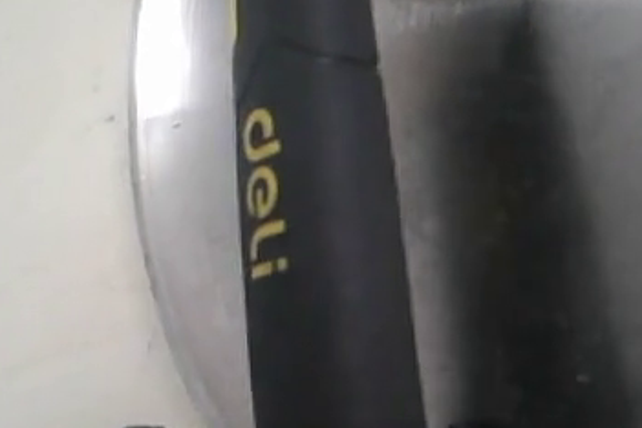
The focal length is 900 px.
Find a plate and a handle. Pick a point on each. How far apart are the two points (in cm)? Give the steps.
Plate: pixel (630, 202), depth ≈ 12.9 cm
Handle: pixel (322, 293), depth ≈ 11.8 cm
Gap across the image ≈ 4.6 cm
Depth gap = 12.9 − 11.8 = 1.1 cm
Total distance = √(gap across the image² + depth gap²) = √(4.6² + 1.1²) = 4.7 cm
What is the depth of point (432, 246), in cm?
15.6
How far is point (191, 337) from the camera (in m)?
0.196
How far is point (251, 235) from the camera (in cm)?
12.5
